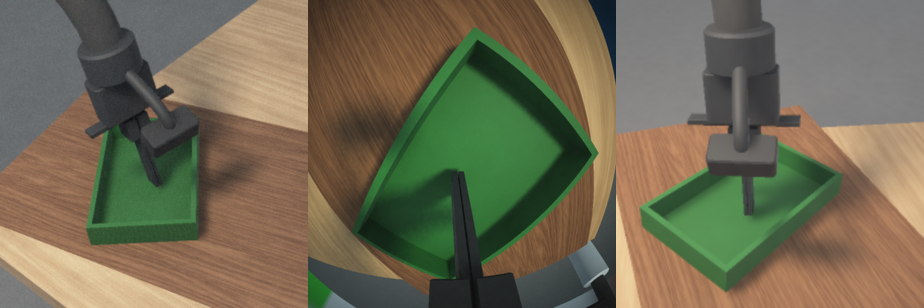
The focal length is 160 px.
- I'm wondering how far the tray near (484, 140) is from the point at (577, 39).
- 14.2cm
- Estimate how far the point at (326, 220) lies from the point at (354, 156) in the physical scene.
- 14.8cm
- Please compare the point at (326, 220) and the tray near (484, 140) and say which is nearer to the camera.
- The tray near (484, 140)
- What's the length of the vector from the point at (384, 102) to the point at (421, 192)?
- 8.6cm
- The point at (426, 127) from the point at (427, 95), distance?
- 3.7cm
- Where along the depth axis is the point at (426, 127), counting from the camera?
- 12.0cm
